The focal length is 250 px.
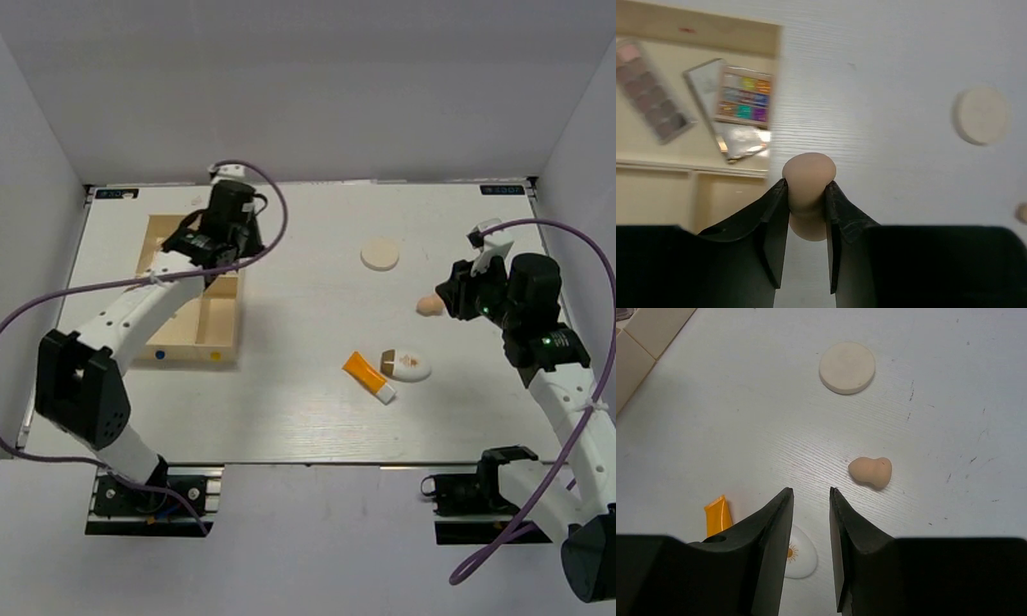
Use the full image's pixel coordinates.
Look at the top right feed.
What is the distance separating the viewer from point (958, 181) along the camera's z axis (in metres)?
0.375

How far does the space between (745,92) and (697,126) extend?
0.075 meters

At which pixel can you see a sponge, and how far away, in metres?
(809, 175), 0.130 metres

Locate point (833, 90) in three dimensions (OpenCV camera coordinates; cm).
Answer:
(2.4, -9.2, 35.3)

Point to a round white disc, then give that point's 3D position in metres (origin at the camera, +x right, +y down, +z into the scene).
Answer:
(982, 114), at (0.249, -0.062, 0.375)

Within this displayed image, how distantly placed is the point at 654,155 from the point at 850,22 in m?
0.320

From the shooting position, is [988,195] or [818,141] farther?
[988,195]

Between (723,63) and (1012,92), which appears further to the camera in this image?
(1012,92)

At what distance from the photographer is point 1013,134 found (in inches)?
15.50

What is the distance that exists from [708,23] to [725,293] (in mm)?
301

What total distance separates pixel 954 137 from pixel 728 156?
12.82 inches

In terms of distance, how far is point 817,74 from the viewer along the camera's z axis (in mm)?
350

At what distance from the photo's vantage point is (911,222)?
0.360 metres

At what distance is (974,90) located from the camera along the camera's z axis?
1.229 ft

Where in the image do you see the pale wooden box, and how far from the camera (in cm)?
(700, 31), 29.2 cm

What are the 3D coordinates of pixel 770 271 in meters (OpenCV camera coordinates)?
(-0.016, 0.040, 0.088)

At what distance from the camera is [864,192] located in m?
0.352

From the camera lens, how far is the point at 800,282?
333 mm

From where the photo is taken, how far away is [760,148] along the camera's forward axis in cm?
32.3

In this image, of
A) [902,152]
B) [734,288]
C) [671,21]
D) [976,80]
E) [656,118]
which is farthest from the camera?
[976,80]
